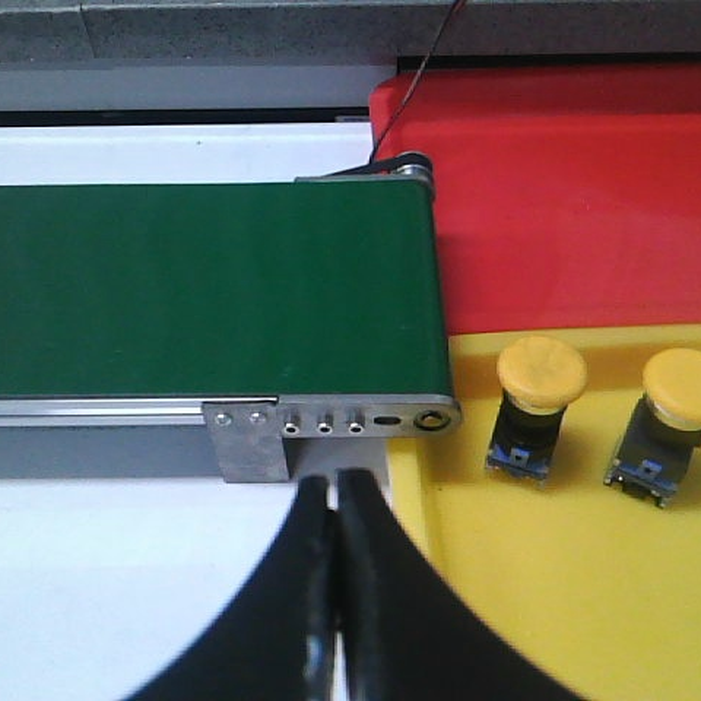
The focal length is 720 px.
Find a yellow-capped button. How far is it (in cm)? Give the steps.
Location: (544, 373)
Edges: (498, 373), (586, 373)
Size in pixels = 586 - 498 = 88 px
True size ≈ 3.6 cm
Depth = focal length × true size / size in pixels = 720 × 3.6 / 88 = 29.5 cm
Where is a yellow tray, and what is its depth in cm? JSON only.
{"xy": [634, 599], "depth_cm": 31.8}
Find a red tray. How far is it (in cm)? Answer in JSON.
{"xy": [615, 196], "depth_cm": 49.5}
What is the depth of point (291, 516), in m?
0.097
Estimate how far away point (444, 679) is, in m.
0.062
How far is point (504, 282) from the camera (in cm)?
44.8
